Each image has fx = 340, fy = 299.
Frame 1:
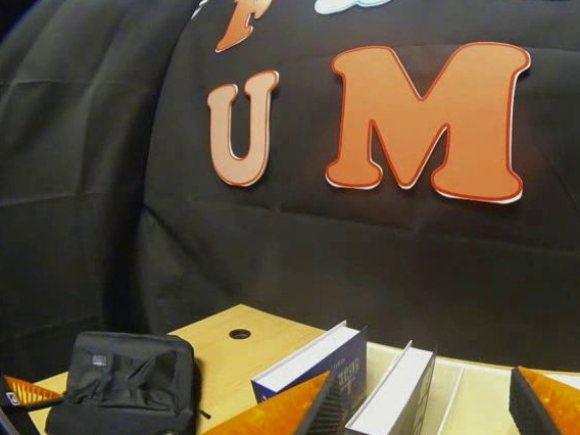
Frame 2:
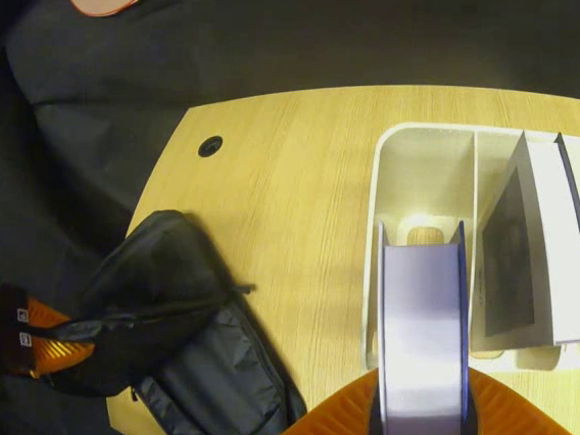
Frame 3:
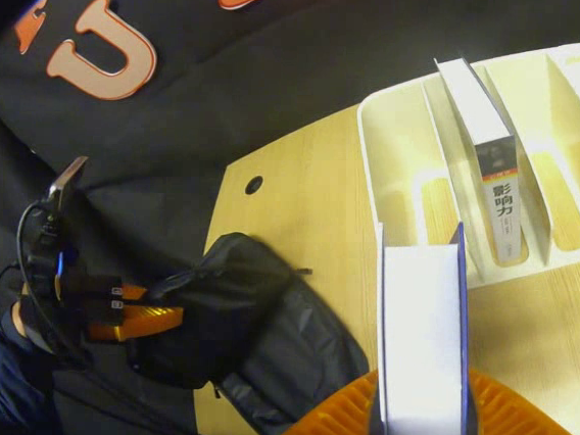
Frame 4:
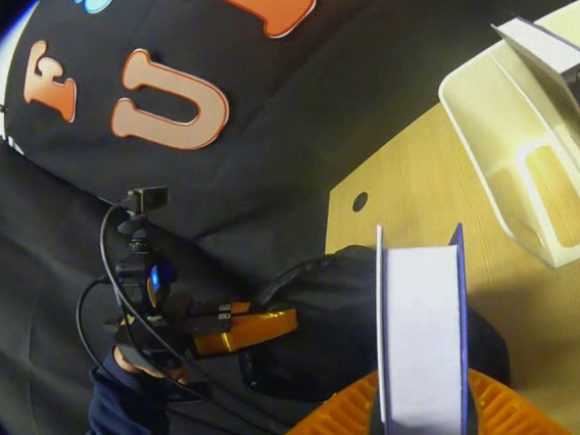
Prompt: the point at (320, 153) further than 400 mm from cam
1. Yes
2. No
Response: 1. Yes

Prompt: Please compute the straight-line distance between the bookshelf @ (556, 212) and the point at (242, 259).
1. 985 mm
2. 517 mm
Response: 1. 985 mm

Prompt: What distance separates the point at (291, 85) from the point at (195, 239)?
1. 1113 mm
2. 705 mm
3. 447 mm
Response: 2. 705 mm

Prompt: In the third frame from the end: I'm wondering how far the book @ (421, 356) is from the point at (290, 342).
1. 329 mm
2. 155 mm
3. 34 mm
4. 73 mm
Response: 1. 329 mm

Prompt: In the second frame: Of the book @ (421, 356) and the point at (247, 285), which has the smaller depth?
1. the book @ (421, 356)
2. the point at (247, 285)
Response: 1. the book @ (421, 356)

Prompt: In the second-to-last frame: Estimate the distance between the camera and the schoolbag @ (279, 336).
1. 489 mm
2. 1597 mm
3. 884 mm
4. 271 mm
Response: 1. 489 mm

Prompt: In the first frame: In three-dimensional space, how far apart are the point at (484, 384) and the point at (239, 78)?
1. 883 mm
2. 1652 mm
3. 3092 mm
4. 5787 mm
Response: 1. 883 mm

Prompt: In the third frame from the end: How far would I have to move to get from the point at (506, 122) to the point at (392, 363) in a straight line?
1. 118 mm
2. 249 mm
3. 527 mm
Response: 3. 527 mm

